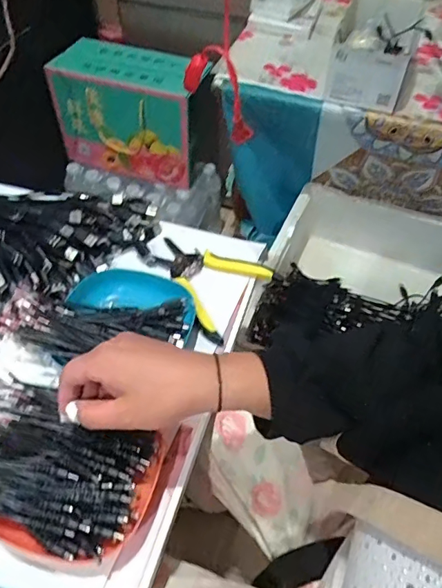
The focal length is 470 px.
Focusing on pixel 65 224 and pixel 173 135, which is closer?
pixel 65 224

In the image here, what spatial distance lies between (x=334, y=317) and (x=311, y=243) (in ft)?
0.985

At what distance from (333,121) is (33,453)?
681 mm

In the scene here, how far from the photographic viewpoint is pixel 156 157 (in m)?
1.036

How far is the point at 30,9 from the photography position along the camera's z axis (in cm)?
93.2

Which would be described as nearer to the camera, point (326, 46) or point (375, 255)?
point (326, 46)

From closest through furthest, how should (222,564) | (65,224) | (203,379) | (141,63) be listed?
(203,379) < (65,224) < (222,564) < (141,63)

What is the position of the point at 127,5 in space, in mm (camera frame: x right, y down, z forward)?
(-208, -643, 1022)

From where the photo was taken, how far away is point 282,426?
38.5cm

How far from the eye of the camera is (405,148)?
0.799 meters

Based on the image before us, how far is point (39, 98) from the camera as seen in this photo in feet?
3.388

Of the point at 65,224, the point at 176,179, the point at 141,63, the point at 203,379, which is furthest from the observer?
the point at 176,179

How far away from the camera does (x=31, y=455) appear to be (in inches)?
15.53

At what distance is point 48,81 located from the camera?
1013 mm

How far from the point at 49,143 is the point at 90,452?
0.898 metres

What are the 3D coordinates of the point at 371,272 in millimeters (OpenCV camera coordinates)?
(337, -47, 1040)

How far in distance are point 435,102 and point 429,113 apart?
3.4 cm

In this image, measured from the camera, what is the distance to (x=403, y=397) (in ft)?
1.172

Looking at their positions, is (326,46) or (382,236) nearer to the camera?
(326,46)

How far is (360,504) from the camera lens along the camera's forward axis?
301mm

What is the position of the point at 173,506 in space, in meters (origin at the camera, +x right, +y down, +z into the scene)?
(-0.041, 0.184, 0.409)

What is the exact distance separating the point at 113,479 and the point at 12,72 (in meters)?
0.943

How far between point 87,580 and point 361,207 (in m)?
0.825
